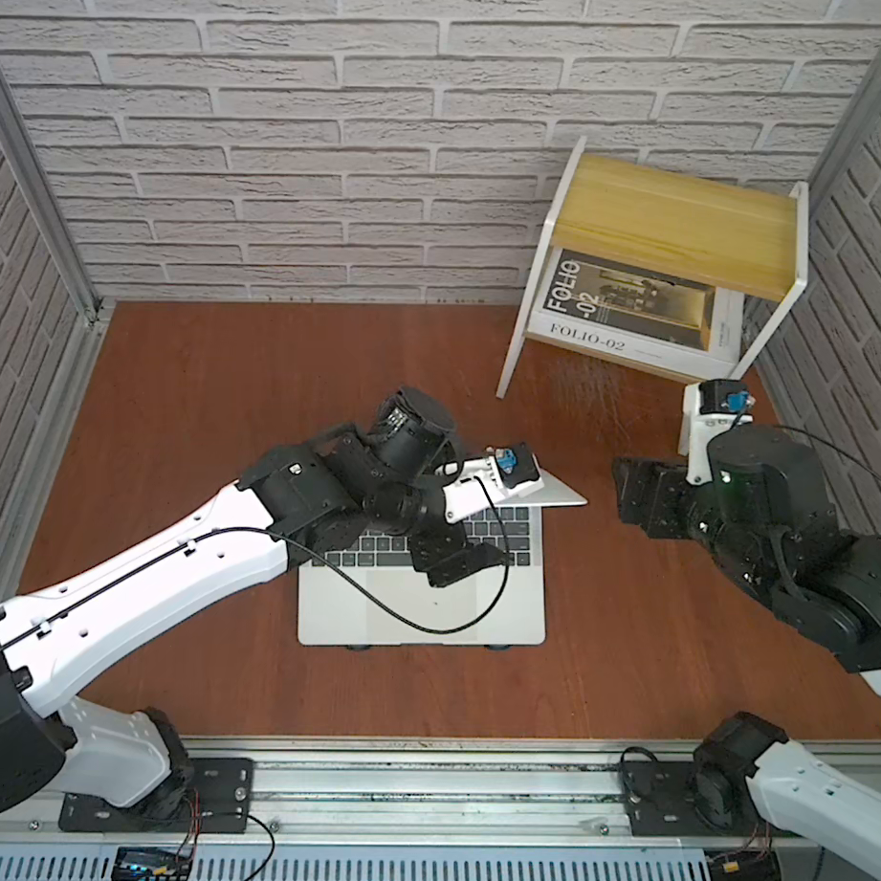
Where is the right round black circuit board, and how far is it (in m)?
(741, 879), 0.726 m
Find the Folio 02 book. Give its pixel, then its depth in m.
(593, 299), 0.962 m
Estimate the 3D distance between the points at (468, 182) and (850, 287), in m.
0.58
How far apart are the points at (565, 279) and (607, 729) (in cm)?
57.7
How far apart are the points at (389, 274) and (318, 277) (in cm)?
12.7
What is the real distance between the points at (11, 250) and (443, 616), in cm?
80.6
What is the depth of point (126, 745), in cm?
57.7
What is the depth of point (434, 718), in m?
0.81
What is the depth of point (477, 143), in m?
1.02
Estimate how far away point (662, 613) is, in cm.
88.5
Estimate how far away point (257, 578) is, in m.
0.49
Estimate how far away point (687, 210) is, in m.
0.89
